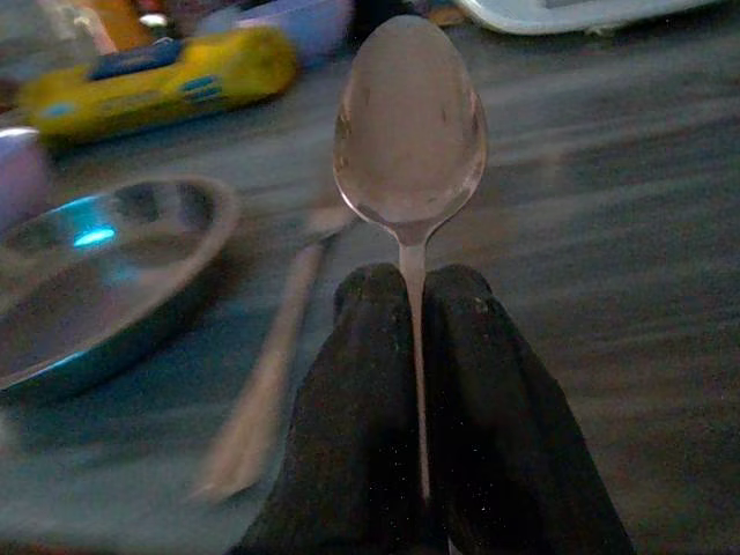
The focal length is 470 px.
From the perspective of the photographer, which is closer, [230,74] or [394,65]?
[394,65]

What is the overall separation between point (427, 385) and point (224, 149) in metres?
0.326

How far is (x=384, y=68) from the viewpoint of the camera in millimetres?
122

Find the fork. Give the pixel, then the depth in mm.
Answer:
[272, 371], 156 mm

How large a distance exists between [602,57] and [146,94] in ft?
1.213

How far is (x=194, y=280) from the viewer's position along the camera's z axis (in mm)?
183

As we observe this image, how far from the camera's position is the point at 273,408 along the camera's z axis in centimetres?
14.2

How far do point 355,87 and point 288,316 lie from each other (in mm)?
91

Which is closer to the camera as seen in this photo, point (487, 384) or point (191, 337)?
point (487, 384)

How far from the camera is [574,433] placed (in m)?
0.061

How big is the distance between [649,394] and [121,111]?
44.5cm

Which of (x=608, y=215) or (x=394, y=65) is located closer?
(x=394, y=65)

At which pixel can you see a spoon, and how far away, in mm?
(411, 127), 122 mm

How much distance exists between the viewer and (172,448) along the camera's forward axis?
14.1cm

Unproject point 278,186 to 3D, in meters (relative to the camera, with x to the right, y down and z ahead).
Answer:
(-0.054, -0.050, 0.280)

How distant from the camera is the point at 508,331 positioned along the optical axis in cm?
7.1

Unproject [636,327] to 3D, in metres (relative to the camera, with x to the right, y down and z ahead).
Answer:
(0.081, 0.018, 0.139)

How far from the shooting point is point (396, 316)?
74 mm

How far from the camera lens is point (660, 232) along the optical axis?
173 millimetres
